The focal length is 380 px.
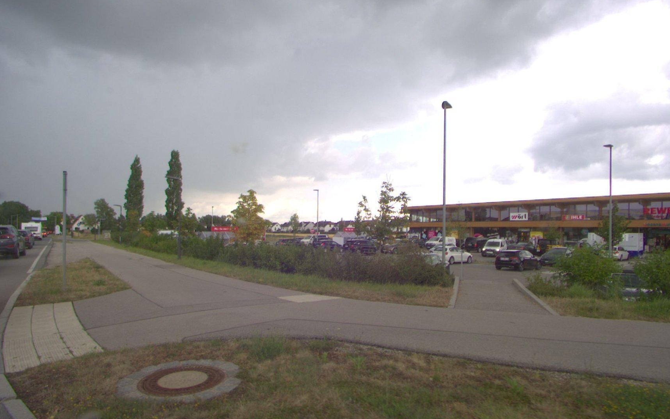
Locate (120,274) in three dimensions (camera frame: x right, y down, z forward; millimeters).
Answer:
(-6971, 2021, 12346)

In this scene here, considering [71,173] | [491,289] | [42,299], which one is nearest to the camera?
[42,299]

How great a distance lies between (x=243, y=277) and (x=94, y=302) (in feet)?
16.2

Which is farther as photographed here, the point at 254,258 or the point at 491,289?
the point at 254,258

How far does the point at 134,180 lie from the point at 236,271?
72.1 meters

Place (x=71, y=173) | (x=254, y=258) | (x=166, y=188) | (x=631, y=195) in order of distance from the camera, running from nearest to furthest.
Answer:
(x=71, y=173) → (x=254, y=258) → (x=631, y=195) → (x=166, y=188)

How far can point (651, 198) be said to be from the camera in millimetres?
55638

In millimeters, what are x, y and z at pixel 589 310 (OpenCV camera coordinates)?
(4673, 1782, 7020)

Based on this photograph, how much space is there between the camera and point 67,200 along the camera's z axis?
8686 mm

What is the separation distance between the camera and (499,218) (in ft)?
251

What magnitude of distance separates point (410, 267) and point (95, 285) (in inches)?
342

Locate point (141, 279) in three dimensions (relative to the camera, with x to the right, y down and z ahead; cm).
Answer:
(-551, 193, 1086)

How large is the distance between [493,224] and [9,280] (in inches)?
2693

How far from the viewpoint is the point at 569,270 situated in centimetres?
1268

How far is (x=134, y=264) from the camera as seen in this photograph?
53.8 ft

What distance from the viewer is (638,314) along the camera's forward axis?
6695 millimetres

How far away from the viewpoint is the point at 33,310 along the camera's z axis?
6.76 m

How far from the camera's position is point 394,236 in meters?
16.2

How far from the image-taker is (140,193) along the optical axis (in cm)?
7426

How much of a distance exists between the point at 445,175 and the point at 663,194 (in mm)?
55133

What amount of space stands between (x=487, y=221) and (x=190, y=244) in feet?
182

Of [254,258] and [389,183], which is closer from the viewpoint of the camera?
[389,183]

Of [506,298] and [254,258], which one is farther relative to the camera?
[254,258]
